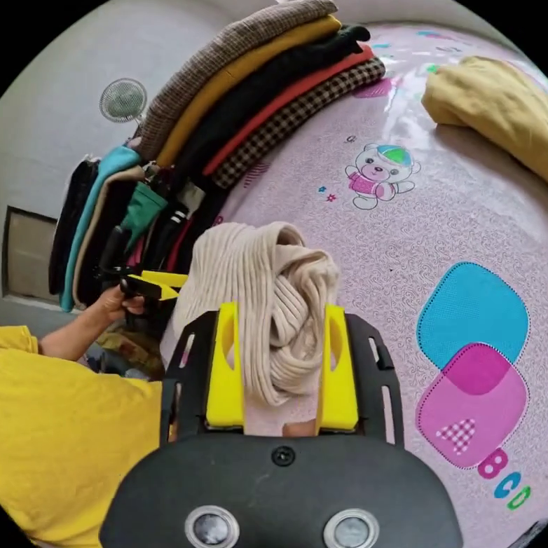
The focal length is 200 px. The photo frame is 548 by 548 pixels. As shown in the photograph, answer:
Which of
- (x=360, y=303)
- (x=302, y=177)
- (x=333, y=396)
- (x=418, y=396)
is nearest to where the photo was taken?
(x=333, y=396)

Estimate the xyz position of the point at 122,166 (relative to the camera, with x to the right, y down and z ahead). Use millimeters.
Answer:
(-428, -325, 427)

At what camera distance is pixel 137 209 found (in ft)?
1.592

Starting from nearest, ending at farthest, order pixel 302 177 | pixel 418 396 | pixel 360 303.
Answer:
pixel 418 396 → pixel 360 303 → pixel 302 177

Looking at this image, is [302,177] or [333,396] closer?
[333,396]

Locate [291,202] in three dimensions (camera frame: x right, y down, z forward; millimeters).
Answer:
(36, -154, 414)

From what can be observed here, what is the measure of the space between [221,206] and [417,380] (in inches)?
25.54

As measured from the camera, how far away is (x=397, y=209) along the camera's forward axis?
269 mm

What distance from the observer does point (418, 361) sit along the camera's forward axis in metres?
0.188

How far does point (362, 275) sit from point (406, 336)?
0.354 ft

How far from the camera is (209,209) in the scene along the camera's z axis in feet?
2.022

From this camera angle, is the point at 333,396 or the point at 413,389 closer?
the point at 333,396

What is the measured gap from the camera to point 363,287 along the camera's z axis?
0.267 metres

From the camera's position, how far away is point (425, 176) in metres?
0.251

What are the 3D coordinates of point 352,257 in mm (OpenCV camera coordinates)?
(121, -28, 293)

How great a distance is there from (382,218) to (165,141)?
0.585m

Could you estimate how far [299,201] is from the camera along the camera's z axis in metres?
0.400

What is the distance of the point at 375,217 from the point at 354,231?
4.3 cm

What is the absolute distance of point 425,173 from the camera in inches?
9.90

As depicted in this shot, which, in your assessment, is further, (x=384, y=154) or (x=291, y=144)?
(x=291, y=144)

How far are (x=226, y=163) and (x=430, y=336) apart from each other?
24.77 inches

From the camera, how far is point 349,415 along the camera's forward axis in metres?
0.053

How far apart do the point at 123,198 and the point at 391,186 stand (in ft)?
2.211
